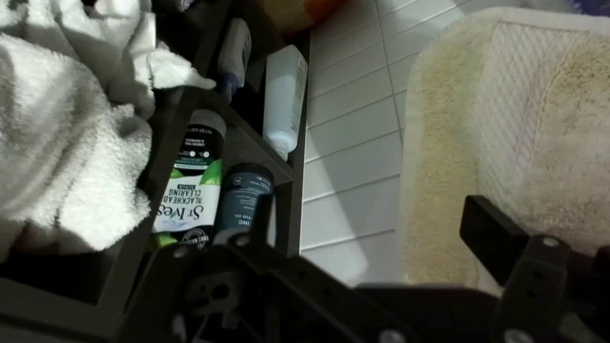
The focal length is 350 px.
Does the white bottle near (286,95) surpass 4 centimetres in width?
Yes.
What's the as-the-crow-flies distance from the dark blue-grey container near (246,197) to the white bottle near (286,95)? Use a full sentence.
The vector from the dark blue-grey container near (246,197) to the white bottle near (286,95) has a length of 19.1 centimetres.
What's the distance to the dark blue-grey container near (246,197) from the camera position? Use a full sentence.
Measured from the camera, the dark blue-grey container near (246,197) is 42.5 centimetres away.
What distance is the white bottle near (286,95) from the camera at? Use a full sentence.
The distance from the camera to the white bottle near (286,95) is 53.6 centimetres.
